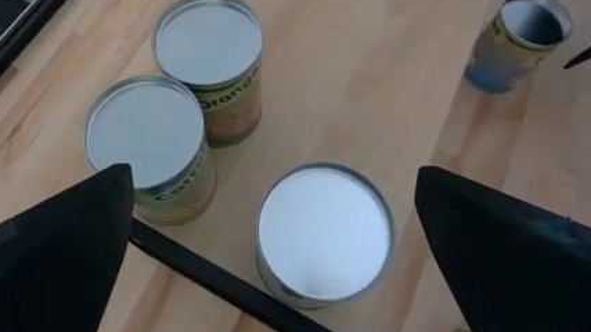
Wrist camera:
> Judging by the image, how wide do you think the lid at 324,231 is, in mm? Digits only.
68
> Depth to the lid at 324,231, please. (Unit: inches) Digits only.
8.7
